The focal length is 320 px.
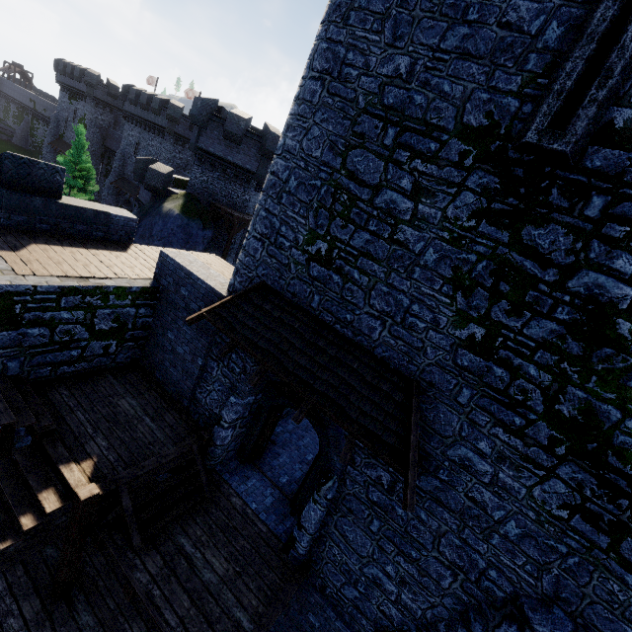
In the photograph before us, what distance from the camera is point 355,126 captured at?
6371 millimetres

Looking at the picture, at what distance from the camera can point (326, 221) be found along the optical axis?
22.4 ft

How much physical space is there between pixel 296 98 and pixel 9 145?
82.1m

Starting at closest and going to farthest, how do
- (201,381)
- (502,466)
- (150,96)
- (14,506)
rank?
(502,466)
(14,506)
(201,381)
(150,96)

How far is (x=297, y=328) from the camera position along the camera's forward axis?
7.12 meters

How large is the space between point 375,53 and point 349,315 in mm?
5080

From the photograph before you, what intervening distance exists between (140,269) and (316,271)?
254 inches

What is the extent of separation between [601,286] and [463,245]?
6.62 ft

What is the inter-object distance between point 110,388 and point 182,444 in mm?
2821

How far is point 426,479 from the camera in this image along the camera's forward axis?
615cm

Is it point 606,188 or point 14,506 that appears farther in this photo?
point 14,506

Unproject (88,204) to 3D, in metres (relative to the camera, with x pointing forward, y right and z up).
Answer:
(10.50, -7.56, 3.69)

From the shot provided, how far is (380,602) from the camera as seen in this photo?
269 inches

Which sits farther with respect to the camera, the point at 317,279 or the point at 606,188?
the point at 317,279

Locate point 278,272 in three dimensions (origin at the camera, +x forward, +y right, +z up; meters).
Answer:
(7.57, -0.89, 1.05)

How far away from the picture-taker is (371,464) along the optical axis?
6.71 meters

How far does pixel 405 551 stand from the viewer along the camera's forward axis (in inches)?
255

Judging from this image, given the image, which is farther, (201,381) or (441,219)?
(201,381)

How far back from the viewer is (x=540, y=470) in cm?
520

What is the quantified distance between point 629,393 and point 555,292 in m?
1.73

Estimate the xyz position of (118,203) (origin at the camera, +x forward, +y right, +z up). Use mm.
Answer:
(43750, -27412, 15518)

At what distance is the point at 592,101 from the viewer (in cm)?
445

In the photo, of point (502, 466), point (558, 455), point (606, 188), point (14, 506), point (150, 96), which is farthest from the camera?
point (150, 96)
